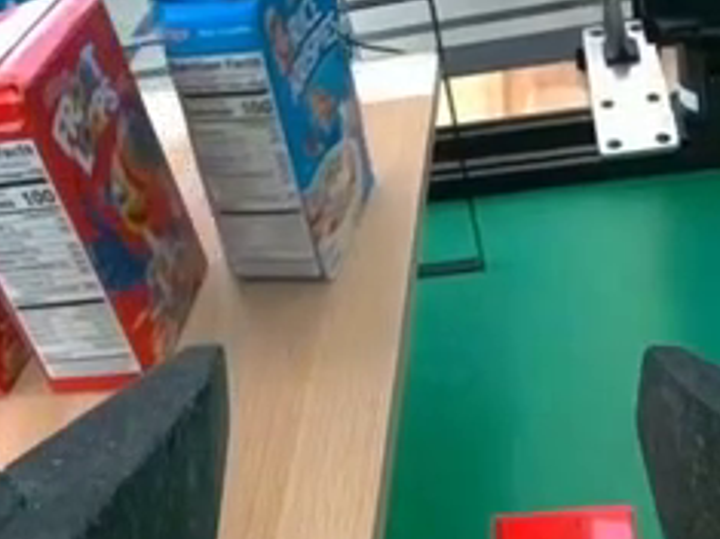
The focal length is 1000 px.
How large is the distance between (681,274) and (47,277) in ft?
1.20

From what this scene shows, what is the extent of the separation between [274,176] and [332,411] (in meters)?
0.09

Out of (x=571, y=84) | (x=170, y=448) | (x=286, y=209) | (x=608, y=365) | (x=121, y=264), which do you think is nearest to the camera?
(x=170, y=448)

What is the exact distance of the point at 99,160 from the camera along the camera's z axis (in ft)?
1.07

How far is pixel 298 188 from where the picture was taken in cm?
35.6

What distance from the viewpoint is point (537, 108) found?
2.361ft

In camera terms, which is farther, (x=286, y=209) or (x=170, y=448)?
(x=286, y=209)

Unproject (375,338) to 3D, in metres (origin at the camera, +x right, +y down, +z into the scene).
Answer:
(0.005, 0.024, 0.349)

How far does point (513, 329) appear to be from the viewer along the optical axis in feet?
1.81

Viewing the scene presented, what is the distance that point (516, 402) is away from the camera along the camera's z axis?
511 millimetres

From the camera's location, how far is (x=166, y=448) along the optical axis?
0.269 ft

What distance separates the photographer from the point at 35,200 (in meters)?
0.31

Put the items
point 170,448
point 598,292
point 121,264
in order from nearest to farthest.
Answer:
point 170,448, point 121,264, point 598,292

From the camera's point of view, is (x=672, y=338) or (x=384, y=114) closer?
(x=384, y=114)

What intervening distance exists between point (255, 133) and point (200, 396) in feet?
0.86

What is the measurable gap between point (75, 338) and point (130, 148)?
0.07 metres

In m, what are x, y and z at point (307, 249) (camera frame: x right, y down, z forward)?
(-0.020, -0.008, 0.372)

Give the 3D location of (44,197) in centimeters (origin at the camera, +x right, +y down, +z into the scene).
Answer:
(-9.8, -2.2, 30.5)

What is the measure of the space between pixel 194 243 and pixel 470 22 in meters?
2.55

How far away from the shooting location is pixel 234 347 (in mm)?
361

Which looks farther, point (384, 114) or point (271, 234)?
point (384, 114)

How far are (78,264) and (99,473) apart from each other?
0.843 ft

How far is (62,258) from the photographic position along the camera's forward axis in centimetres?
32.0
